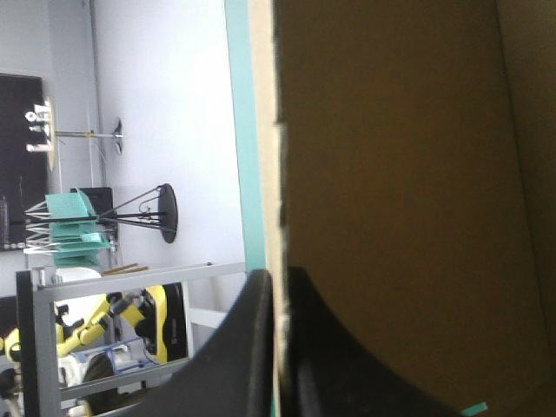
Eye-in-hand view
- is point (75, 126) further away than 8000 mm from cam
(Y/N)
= N
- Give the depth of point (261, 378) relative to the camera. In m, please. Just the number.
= 0.069
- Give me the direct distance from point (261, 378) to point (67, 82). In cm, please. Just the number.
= 516.1
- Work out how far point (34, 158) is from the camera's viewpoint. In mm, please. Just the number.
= 4333
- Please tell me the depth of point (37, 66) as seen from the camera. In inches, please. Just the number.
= 174.4
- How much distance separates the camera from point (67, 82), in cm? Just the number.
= 459.8
